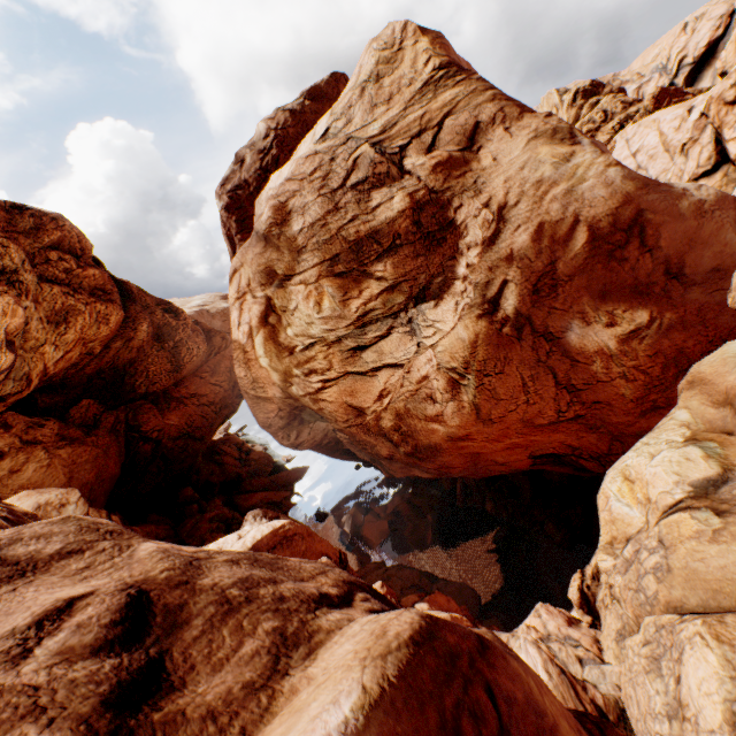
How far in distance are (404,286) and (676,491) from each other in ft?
43.7

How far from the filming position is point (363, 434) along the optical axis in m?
19.8

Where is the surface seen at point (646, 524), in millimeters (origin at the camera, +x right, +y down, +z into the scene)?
(8141, 4582, 10742)

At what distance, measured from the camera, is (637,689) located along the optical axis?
7922 mm

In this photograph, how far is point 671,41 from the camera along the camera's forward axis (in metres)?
69.6

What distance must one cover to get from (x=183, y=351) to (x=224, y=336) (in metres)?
6.92

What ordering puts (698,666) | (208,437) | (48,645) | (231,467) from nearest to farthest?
(48,645)
(698,666)
(208,437)
(231,467)

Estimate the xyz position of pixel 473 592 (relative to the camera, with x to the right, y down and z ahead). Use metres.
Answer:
(6.27, 13.40, 21.94)

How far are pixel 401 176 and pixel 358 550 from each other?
3087 cm

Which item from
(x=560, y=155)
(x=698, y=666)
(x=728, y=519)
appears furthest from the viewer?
(x=560, y=155)

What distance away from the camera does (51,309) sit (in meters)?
23.8

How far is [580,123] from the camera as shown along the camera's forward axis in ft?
179

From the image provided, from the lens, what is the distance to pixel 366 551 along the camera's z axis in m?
33.7

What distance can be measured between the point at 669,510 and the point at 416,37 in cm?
2796

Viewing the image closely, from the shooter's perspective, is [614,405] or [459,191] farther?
[459,191]

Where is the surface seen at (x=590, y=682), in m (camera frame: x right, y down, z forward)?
(6.33, 8.95, 10.47)

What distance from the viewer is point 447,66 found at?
70.3 feet

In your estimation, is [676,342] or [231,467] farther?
[231,467]

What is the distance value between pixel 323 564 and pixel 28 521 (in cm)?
762

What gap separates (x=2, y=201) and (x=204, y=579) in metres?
30.8

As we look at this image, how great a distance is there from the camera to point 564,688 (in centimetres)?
932

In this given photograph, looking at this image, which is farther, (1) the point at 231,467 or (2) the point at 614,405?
(1) the point at 231,467

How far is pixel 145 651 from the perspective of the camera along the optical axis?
3236mm
